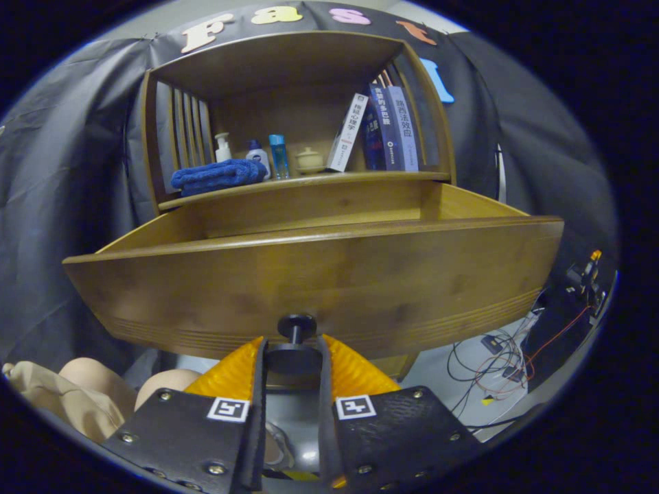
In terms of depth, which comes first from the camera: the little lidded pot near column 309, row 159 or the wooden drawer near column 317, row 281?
The wooden drawer
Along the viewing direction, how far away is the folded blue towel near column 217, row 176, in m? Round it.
0.36 meters
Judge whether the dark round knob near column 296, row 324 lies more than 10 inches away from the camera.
No
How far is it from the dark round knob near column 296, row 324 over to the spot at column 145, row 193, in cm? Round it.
81 centimeters
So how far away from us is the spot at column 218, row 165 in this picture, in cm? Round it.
36 centimeters
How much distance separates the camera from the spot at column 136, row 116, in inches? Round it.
18 inches
